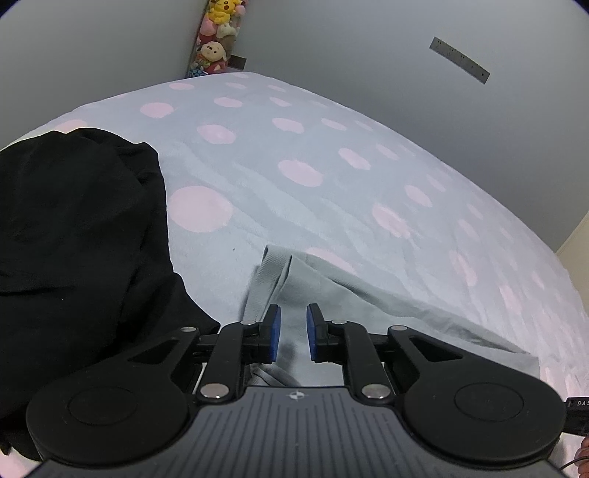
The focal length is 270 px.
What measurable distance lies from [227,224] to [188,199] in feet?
0.18

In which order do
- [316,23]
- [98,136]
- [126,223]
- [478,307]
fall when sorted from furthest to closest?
[316,23] → [478,307] → [98,136] → [126,223]

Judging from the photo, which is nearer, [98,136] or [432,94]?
[98,136]

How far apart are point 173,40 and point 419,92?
153.1 centimetres

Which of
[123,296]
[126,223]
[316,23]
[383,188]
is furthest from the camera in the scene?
[316,23]

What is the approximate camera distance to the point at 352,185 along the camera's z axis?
438 mm

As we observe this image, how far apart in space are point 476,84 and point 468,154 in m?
0.48

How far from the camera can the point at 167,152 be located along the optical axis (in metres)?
0.33

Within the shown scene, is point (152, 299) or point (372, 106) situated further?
point (372, 106)

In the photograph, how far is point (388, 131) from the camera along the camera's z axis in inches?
34.27

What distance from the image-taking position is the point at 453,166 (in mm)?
1535

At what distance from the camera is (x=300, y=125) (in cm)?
56.6

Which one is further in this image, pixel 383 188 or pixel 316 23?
pixel 316 23

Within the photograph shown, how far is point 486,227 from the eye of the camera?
60.2 cm

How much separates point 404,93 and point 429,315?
161.5 centimetres

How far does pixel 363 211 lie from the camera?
390 mm

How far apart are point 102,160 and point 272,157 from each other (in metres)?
0.26

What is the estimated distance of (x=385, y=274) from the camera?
30.6cm

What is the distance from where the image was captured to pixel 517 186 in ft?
4.73

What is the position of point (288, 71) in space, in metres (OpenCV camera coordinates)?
(-0.046, -1.115, 1.532)

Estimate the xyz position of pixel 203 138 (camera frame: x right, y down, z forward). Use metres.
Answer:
(-0.142, -0.162, 0.387)

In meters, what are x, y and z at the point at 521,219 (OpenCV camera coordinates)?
(1.700, -0.185, 1.549)

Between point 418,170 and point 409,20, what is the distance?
4.233ft
